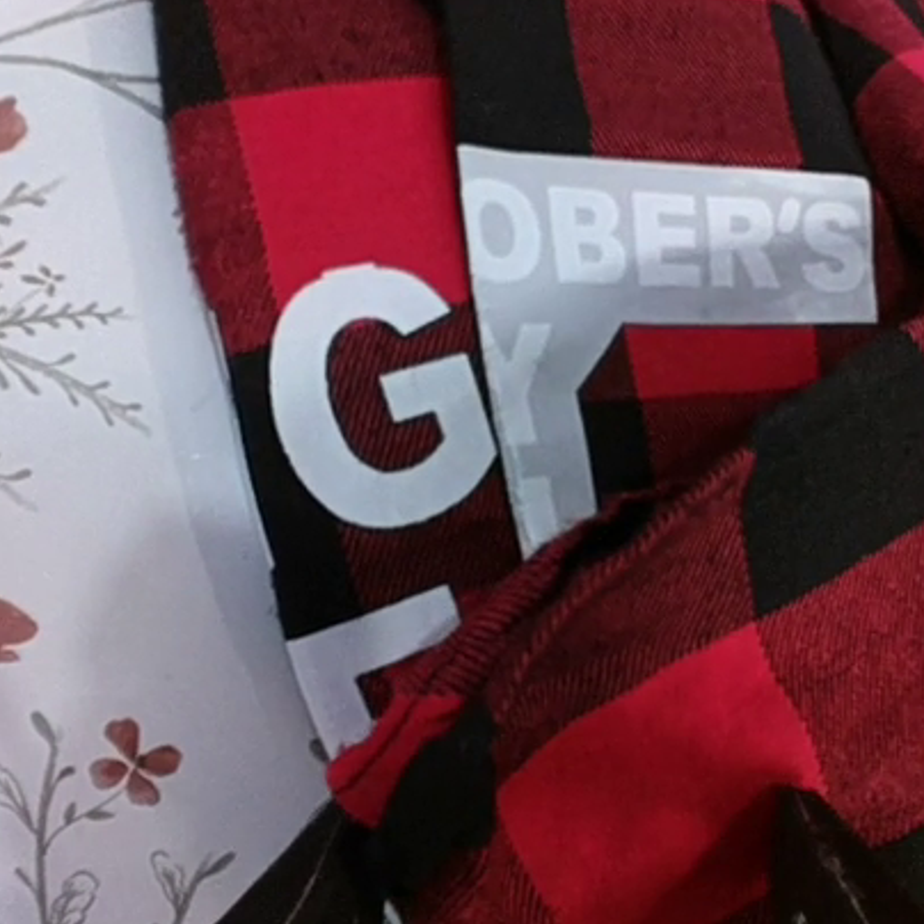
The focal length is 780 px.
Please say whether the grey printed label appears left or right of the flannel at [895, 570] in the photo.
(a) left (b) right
a
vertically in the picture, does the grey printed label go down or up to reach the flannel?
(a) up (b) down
b
